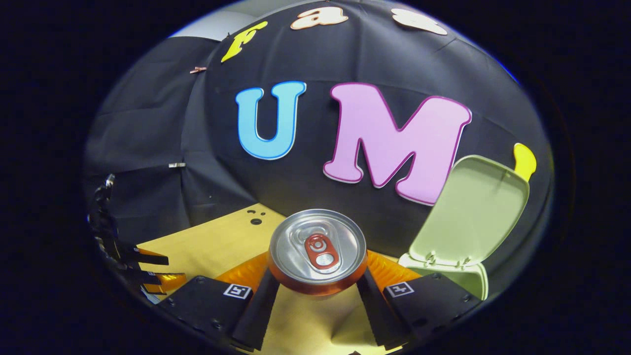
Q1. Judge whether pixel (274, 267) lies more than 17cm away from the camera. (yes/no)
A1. no

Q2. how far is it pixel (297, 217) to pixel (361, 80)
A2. The actual distance between pixel (297, 217) and pixel (361, 80) is close to 39.2cm.

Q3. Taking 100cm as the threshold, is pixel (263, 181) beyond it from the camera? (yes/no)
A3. no

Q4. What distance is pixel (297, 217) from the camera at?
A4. The distance from the camera to pixel (297, 217) is 9.0cm.

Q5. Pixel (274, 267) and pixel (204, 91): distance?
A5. Straight-line distance, pixel (274, 267) to pixel (204, 91): 77.3cm.

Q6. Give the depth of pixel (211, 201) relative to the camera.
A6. The range from the camera to pixel (211, 201) is 80.3cm.

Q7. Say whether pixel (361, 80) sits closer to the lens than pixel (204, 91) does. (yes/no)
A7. yes

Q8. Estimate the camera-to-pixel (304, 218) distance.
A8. Relative to the camera, pixel (304, 218) sits at a depth of 9.0cm.

